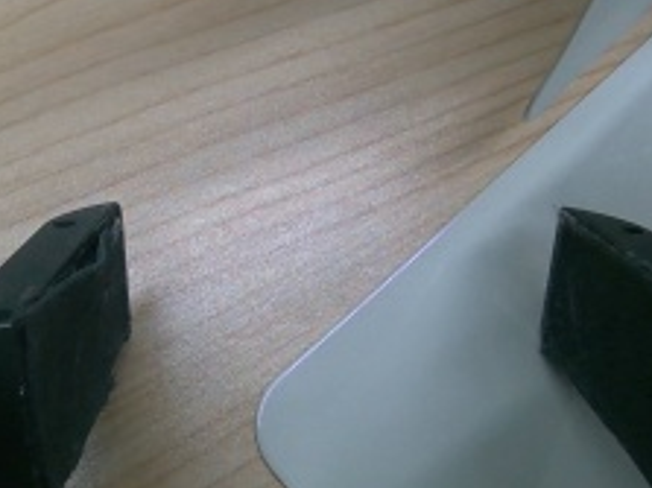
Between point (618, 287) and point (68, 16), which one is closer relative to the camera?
point (618, 287)

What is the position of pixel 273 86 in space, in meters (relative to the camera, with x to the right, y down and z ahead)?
(-0.011, -0.033, 0.130)

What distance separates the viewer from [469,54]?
139 mm

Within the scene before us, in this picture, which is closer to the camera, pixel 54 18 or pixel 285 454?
pixel 285 454

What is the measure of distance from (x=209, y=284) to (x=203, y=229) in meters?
0.01

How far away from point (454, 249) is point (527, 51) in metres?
0.05

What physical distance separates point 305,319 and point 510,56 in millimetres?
75

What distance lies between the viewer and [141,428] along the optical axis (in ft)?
0.32

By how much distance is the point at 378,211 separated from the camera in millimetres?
119

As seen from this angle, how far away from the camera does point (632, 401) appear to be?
7.9 centimetres

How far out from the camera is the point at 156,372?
0.336 feet

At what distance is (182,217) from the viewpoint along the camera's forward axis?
11.5 cm

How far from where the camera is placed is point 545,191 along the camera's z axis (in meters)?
0.12

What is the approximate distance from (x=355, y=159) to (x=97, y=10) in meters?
0.07

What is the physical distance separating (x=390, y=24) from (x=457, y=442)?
0.291ft

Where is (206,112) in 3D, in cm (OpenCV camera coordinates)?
(-2.4, -2.7, 12.6)

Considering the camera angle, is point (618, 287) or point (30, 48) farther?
point (30, 48)

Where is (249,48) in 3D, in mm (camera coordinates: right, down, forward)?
(-17, -42, 134)

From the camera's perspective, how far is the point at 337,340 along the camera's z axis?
108mm

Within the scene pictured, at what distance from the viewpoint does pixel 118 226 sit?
8.7 centimetres

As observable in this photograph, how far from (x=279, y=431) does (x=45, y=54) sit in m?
0.09
